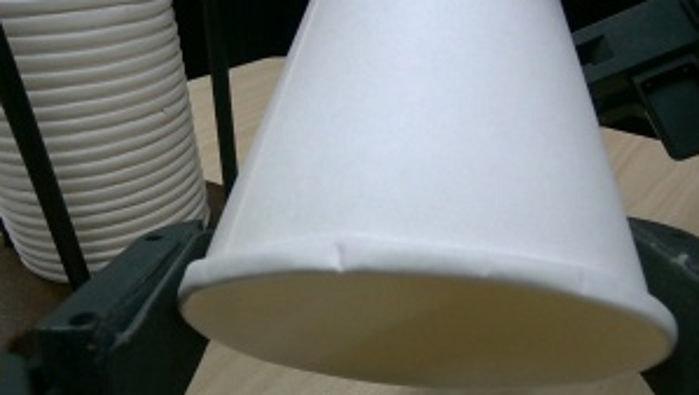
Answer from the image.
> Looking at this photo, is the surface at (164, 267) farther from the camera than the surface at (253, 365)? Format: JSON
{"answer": false}
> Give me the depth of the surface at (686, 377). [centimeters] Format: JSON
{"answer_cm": 6.8}
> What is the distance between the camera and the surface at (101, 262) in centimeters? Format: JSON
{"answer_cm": 18.5}
